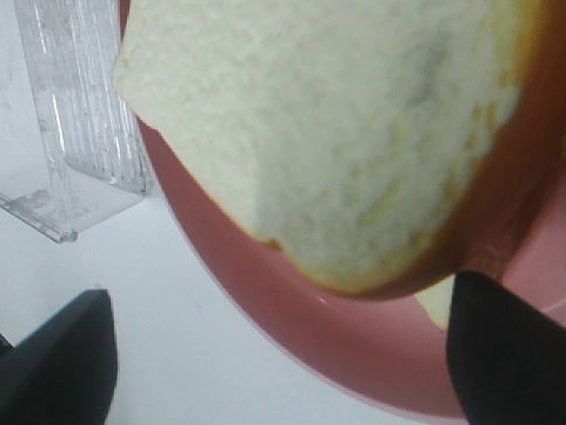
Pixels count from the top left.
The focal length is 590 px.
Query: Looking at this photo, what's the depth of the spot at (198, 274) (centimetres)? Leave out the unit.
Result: 30.3
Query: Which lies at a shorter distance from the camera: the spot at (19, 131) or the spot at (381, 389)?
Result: spot at (381, 389)
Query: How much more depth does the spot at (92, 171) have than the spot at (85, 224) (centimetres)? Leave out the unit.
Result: 5.2
